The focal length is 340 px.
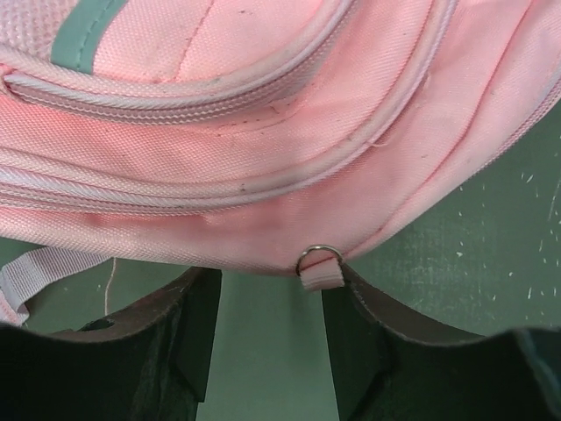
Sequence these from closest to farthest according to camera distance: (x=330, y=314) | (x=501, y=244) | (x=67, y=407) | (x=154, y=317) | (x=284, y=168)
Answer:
(x=67, y=407)
(x=154, y=317)
(x=284, y=168)
(x=330, y=314)
(x=501, y=244)

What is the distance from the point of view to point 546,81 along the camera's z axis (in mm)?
112

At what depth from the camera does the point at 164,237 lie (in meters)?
0.103

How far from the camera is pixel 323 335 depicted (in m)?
0.191

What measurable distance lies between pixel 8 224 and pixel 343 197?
3.93 inches

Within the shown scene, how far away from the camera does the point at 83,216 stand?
100 mm

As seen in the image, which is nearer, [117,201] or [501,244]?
[117,201]

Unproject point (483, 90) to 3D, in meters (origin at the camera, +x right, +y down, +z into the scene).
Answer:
(0.067, -0.040, 0.112)

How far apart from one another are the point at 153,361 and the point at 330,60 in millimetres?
92

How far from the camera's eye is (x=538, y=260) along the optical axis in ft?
0.602

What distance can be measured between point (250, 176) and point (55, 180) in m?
0.051

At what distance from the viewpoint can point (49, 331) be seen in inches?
8.11

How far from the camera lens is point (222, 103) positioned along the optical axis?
8.6 cm

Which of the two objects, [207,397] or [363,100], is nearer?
[363,100]

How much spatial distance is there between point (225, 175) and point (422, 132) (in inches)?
2.58

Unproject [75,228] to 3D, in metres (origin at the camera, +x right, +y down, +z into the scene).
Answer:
(-0.059, 0.004, 0.099)

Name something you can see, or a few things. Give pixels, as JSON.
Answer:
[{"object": "ring", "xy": [319, 260]}]

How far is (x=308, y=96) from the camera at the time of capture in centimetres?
10.3
